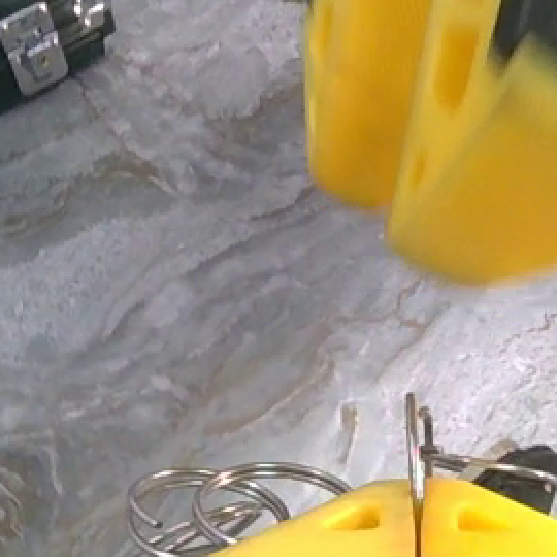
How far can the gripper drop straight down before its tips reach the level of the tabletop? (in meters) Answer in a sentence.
The tool tip's height over the tabletop is 0.164 m.
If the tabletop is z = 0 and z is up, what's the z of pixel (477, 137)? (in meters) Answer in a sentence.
Relative to the tabletop, the height of pixel (477, 137) is 0.199 m.
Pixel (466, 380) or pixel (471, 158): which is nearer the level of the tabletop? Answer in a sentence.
Of pixel (466, 380) and pixel (471, 158), pixel (466, 380) is lower.
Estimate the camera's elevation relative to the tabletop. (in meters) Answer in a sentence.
The lens's height over the tabletop is 0.255 m.
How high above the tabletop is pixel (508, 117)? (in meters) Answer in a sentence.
Measured up from the tabletop, pixel (508, 117) is at 0.203 m.
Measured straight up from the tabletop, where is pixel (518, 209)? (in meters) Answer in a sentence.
Relative to the tabletop, the height of pixel (518, 209) is 0.189 m.
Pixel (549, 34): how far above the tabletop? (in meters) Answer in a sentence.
Pixel (549, 34) is 0.212 m above the tabletop.
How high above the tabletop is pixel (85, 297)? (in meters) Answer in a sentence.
Pixel (85, 297) is 0.000 m above the tabletop.
